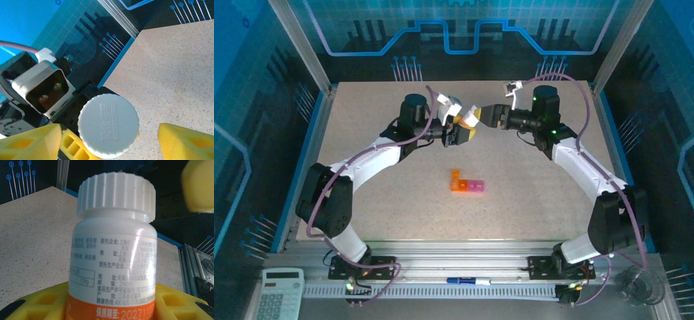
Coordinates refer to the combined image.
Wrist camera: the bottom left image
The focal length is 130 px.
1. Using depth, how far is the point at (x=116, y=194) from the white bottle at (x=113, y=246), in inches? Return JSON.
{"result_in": 0.8}
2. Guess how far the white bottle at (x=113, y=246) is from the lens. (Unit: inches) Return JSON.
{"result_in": 2.0}
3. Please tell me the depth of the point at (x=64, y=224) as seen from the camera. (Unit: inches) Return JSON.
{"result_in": 19.1}
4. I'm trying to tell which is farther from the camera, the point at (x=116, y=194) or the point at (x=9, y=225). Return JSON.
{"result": "point at (x=9, y=225)"}
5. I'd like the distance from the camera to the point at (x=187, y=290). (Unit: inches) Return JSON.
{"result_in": 17.8}
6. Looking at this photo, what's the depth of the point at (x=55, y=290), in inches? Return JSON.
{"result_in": 2.7}
